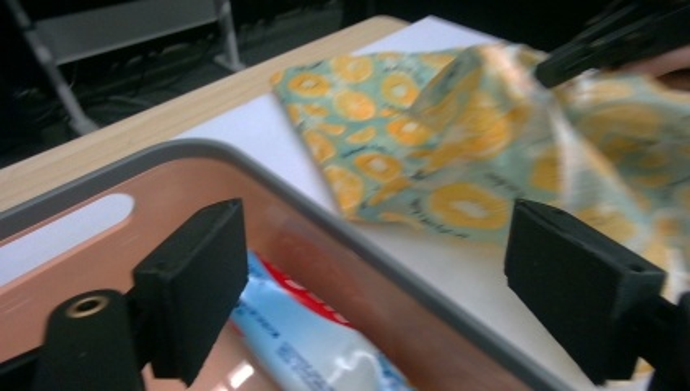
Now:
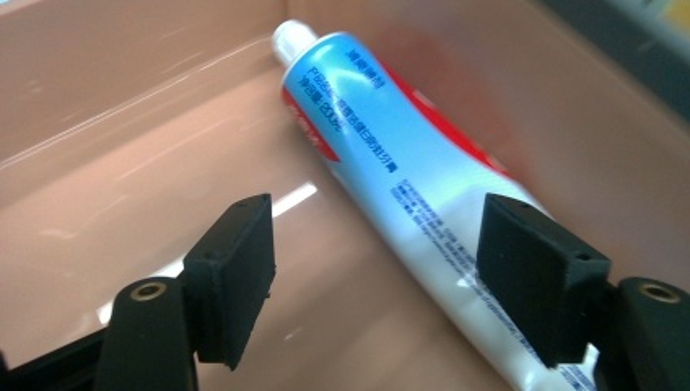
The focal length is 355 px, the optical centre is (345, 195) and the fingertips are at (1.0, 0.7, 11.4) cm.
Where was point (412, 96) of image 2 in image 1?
[285, 285]
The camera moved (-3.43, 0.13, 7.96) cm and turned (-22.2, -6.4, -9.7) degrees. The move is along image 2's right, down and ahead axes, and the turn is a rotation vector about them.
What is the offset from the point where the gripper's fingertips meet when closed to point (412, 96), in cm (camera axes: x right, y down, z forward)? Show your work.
Same point in image 1: (285, 285)
Lens distortion: small
Corrected for the turn = (285, 285) rotated by (22.2, 6.4, 9.7) degrees = (324, 138)
Shift in x = 324 - 412 = -88 px
Pixels from centre = 324 - 345 = -21 px
Depth = (focal length * move right - pixels from centre * move ahead) / shift = (355 * (-3.43) - (-21) * 7.96) / (-88) = (-1217.65 - (-167.16)) / (-88) = -1050.49 / (-88) = 11.9 cm
Right of the camera = (x - centre x) * depth / focal length = (412 - 345) * 11.9 / 355 = 2.2 cm
Down from the camera = (y - centre y) * depth / focal length = (96 - 195) * 11.9 / 355 = -3.3 cm
Offset = (right, down, depth) - fingertips = (2.2, -3.3, 11.9) - (1.0, 0.7, 11.4) = (1.2, -4.0, 0.5) cm
Between the fingers? no
